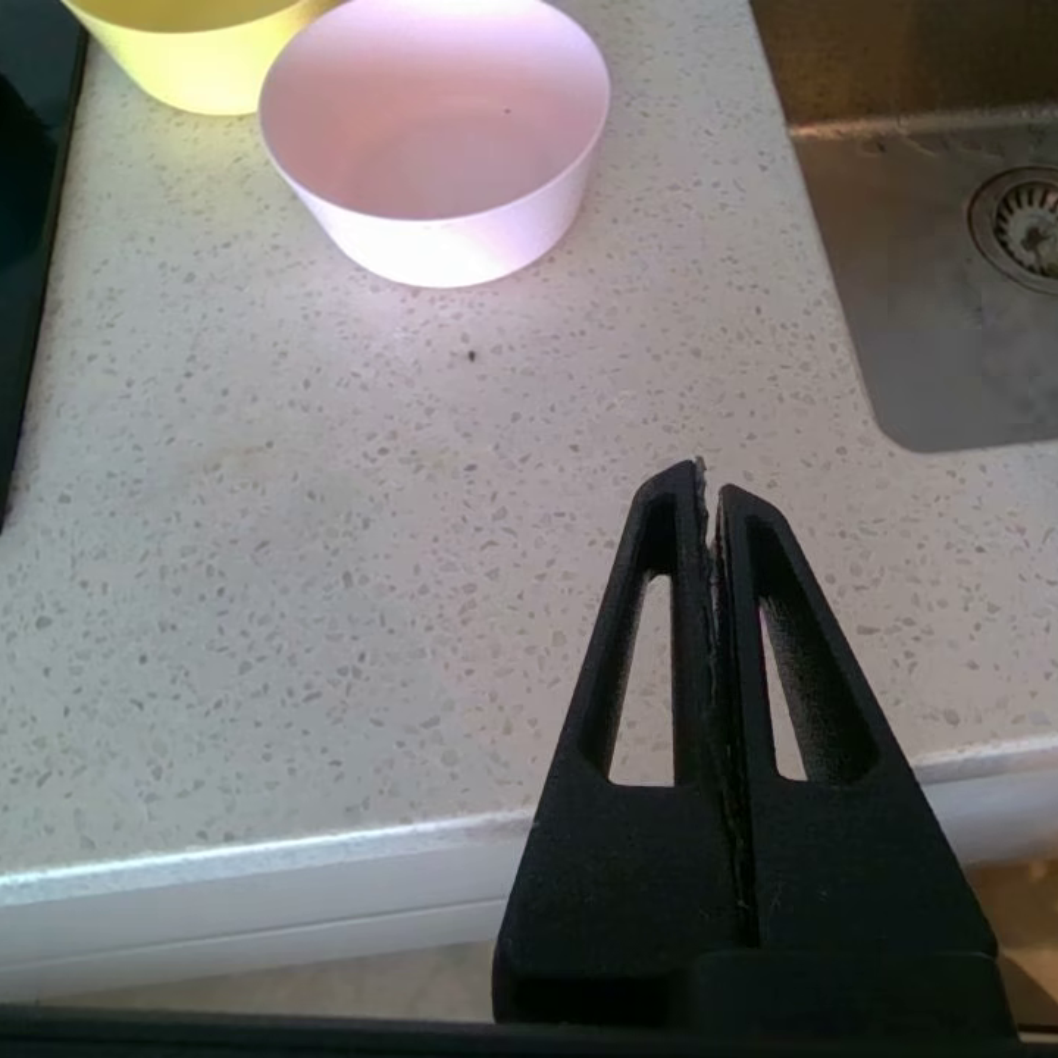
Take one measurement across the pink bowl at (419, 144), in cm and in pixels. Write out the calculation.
Actual size ≈ 11.5 cm
Edge pixels: (265, 144), (597, 144)
Apparent size = 597 - 265 = 332 px
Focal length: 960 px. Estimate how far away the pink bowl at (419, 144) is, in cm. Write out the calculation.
Depth = focal length × actual size / apparent size = 960 × 11.5 / 332 = 33.3 cm
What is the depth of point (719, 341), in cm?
33.2
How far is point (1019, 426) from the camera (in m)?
0.543
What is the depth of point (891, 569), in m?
0.294
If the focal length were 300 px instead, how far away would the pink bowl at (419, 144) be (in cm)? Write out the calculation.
Depth = focal length × actual size / apparent size = 300 × 11.5 / 332 = 10.4 cm
